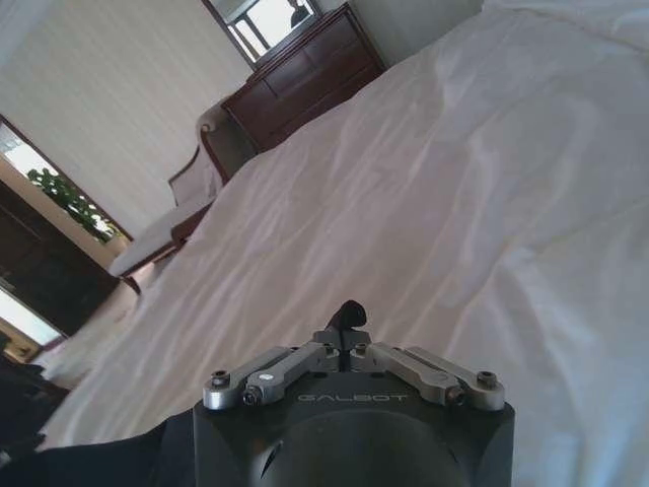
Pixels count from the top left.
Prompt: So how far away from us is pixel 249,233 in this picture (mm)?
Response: 886 mm

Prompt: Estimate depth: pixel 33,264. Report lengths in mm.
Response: 4286 mm

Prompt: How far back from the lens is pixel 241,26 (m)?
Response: 3.067 m

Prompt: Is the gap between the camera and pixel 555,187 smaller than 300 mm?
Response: nope

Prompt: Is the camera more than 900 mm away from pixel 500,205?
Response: nope

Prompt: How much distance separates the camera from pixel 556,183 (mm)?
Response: 402 mm

